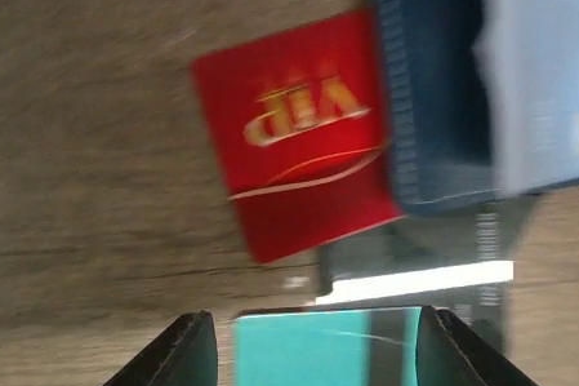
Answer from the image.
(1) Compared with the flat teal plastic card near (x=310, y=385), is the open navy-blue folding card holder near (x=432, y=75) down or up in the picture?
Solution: Up
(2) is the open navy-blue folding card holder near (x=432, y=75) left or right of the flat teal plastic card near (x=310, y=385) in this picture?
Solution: Right
